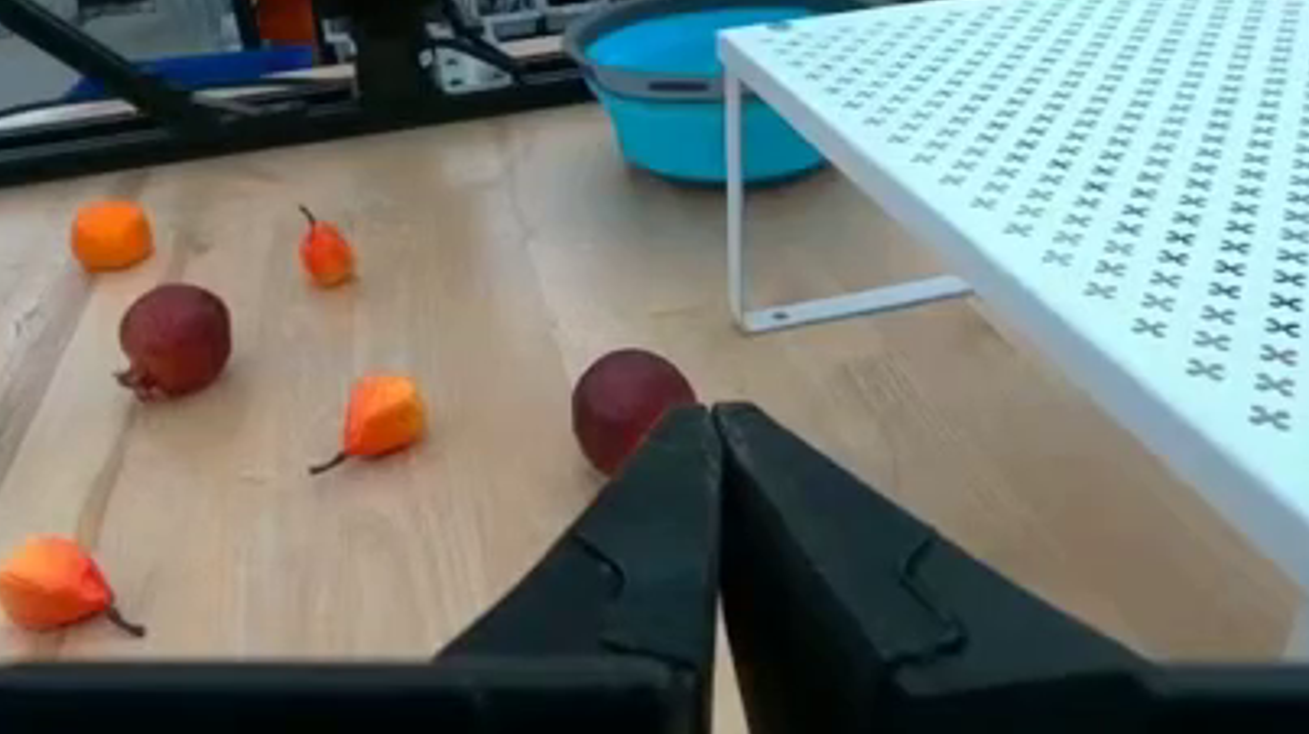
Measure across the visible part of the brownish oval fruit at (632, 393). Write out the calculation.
Actual size ≈ 4.3 cm
Edges: (580, 440), (667, 362)
Size in pixels = √((667 − 580)² + (440 − 362)²) = 117 px
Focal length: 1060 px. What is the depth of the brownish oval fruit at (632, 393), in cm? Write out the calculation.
Depth = focal length × actual size ÷ size in pixels = 1060 × 4.3 ÷ 117 = 39.0 cm
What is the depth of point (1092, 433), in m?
0.398
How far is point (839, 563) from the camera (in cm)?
7.0
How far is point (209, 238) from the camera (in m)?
0.620
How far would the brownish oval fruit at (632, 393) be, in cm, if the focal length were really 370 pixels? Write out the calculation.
Depth = focal length × actual size ÷ size in pixels = 370 × 4.3 ÷ 117 = 13.6 cm
